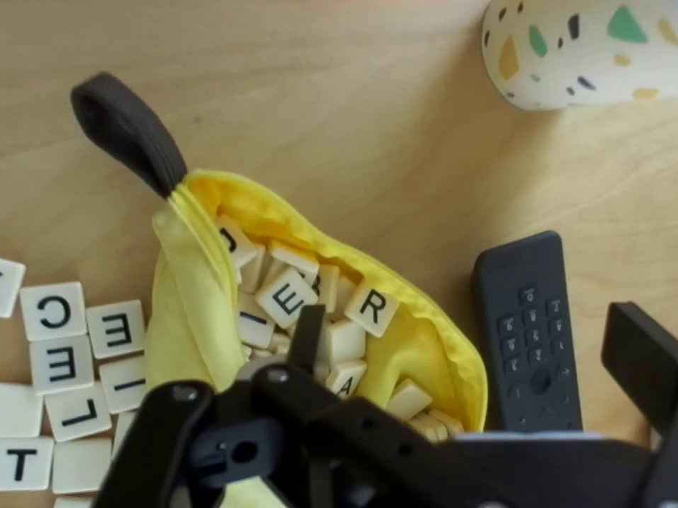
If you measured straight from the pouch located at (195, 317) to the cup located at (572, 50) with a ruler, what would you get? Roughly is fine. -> around 0.16 metres
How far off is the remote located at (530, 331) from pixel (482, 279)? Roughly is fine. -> around 0.04 metres
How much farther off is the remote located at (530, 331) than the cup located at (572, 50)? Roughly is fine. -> around 0.05 metres
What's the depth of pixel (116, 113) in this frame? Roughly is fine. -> around 0.15 metres
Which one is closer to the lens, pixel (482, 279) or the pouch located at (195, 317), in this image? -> the pouch located at (195, 317)
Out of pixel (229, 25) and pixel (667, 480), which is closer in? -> pixel (667, 480)
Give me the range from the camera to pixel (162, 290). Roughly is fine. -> around 0.17 metres
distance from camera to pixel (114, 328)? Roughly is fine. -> around 0.20 metres
